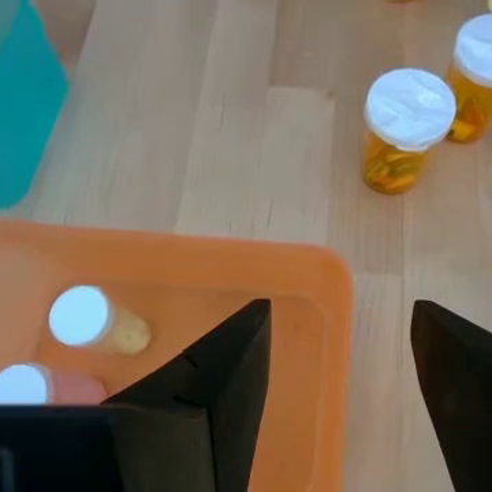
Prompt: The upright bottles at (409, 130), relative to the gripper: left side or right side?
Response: Right

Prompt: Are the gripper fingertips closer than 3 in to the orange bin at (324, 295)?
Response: No

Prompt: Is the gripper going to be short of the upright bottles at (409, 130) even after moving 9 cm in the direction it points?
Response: Yes

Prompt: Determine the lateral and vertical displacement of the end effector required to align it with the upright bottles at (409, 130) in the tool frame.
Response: Right 1.8 in, then up 1.4 in

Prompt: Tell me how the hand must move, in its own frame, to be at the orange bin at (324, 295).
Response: Right 0.1 in, then down 2.3 in, then forward 5.4 in

